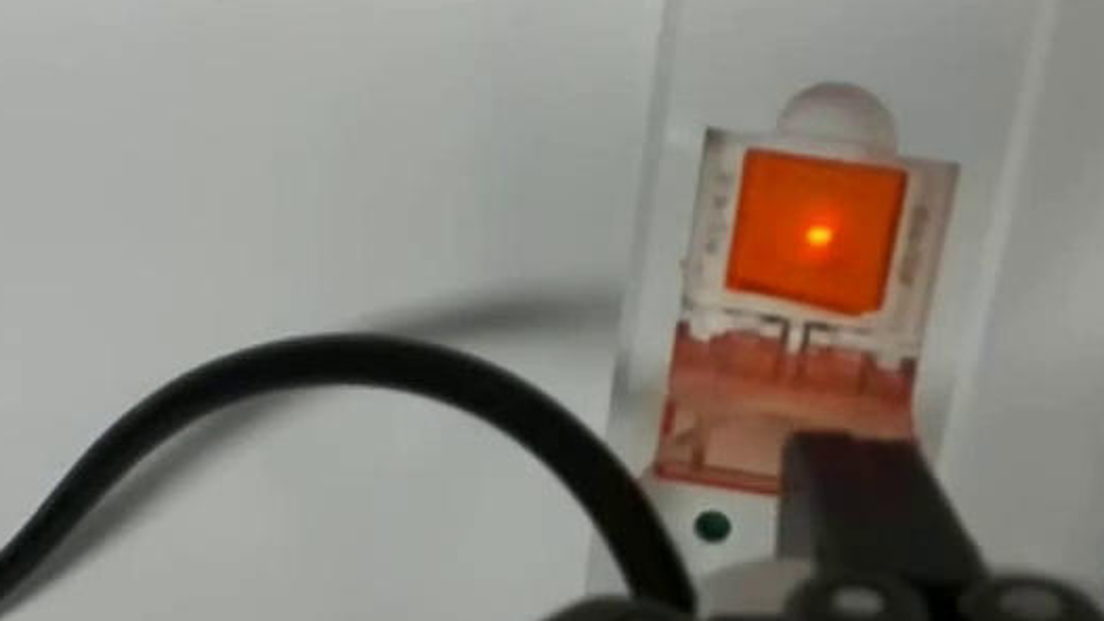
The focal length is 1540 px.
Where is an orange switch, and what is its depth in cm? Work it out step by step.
Pixel: (821, 206)
Opposite edges: (735, 218), (895, 244)
Span in pixels = √((895 - 735)² + (244 - 218)²) = 162 px
Physical span ≈ 2.1 cm
Depth = focal length × physical span / span in pixels = 1540 × 2.1 / 162 = 20.0 cm
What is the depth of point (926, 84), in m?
0.195
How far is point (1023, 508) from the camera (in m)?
0.256
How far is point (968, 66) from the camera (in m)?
0.194
